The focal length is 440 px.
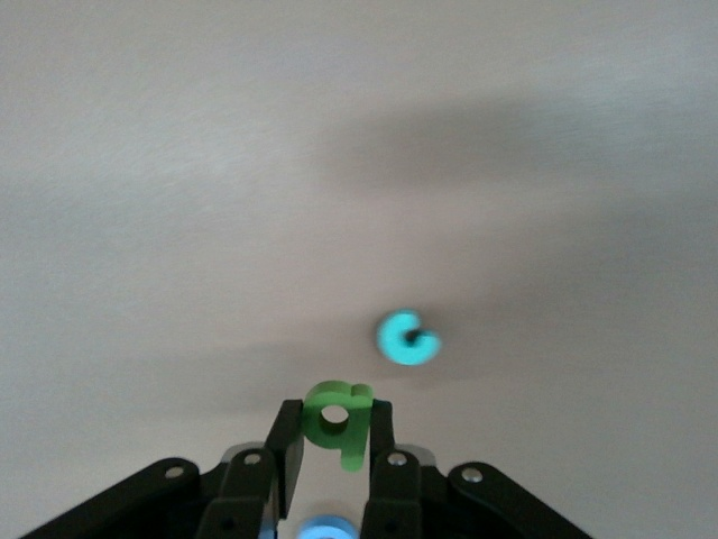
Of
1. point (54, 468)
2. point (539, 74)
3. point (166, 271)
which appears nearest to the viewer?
point (539, 74)

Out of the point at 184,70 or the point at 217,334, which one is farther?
the point at 217,334

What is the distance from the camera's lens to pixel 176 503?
104 mm

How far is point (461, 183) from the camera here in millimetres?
182

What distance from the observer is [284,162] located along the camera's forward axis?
182mm

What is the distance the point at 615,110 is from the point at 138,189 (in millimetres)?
201

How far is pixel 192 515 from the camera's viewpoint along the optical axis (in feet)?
0.347

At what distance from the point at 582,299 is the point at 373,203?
10.3cm

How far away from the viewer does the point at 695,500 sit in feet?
0.723

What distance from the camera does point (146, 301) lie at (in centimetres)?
20.0

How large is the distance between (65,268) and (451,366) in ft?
0.603

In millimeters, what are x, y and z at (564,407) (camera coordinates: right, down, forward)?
(97, 64, 208)

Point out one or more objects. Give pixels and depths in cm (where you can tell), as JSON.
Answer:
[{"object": "teal letter", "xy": [406, 339], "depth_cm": 20.0}, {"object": "green letter", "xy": [337, 420]}]

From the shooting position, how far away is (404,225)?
187mm

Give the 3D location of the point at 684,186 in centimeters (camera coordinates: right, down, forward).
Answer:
(13.5, -3.7, 18.0)

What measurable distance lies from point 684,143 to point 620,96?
0.034 m

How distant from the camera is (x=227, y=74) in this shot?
6.85 inches

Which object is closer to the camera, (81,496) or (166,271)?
(166,271)
